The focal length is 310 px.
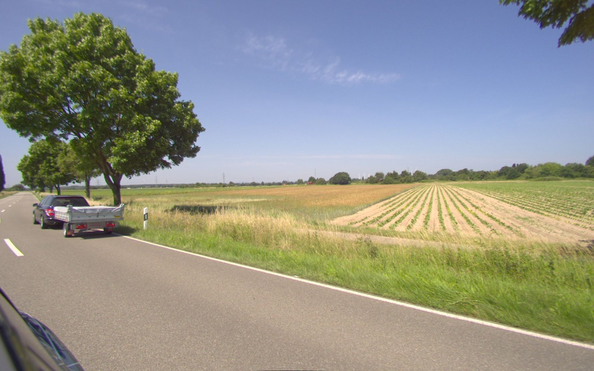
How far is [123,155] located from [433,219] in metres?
19.9

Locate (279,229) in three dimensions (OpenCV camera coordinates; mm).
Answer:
(-388, 1308, 9285)

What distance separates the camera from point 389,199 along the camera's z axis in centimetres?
4503

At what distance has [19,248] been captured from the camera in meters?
8.60

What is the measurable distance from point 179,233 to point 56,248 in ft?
11.8

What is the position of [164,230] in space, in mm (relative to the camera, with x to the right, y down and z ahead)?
(-4371, 1530, 10571)

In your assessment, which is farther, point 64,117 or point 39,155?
point 39,155

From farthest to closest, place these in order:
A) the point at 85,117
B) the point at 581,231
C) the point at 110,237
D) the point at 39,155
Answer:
1. the point at 39,155
2. the point at 85,117
3. the point at 581,231
4. the point at 110,237

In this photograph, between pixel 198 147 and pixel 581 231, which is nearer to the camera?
pixel 581 231

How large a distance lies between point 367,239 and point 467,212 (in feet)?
59.3

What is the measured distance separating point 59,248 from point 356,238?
33.0 ft

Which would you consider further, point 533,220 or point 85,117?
point 533,220

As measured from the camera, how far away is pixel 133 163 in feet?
59.3

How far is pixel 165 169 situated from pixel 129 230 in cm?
1097

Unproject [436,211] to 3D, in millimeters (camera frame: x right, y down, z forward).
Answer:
(12548, 2341, 26908)

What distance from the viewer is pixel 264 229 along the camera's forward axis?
9.50 metres

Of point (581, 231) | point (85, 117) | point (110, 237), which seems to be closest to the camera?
point (110, 237)

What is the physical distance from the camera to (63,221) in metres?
11.4

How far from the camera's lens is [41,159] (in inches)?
2280

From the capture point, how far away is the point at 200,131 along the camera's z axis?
22.3 meters

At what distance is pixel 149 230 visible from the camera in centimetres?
1144

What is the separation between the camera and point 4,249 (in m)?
8.29

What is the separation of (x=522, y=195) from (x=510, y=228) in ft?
112
